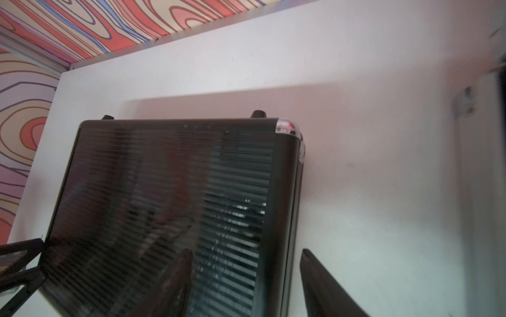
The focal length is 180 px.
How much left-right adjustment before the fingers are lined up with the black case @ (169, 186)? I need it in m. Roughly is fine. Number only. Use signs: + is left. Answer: 0.07
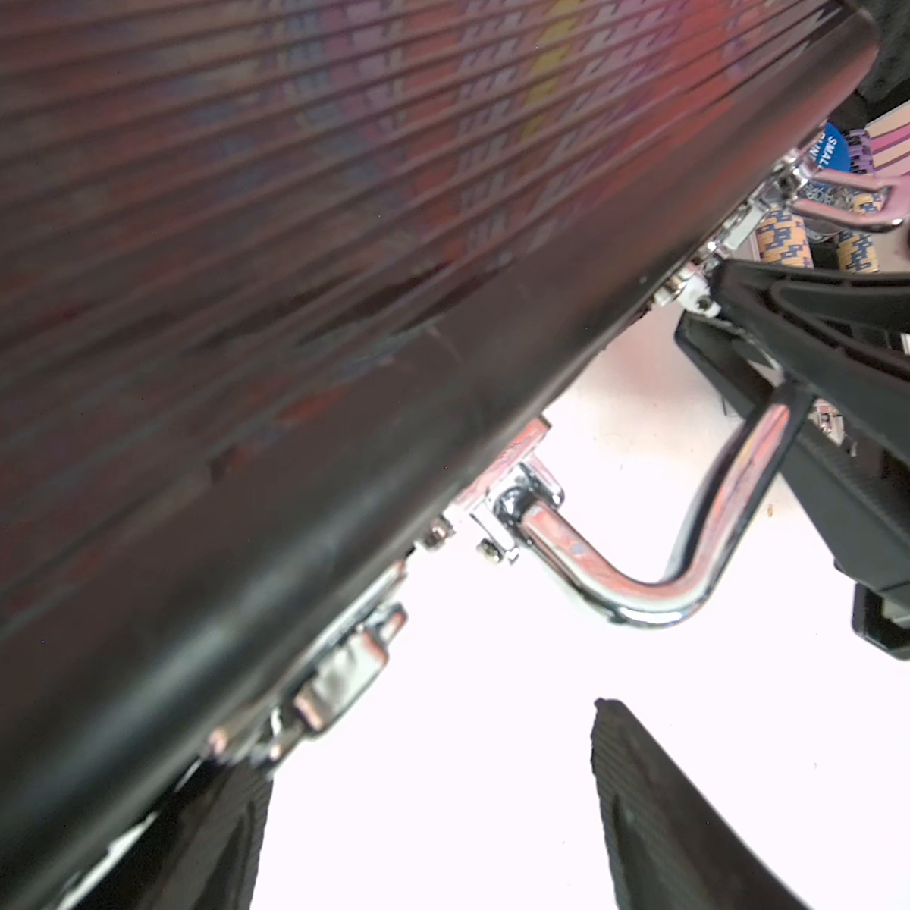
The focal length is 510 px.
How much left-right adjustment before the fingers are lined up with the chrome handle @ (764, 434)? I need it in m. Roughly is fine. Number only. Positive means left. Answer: -0.07
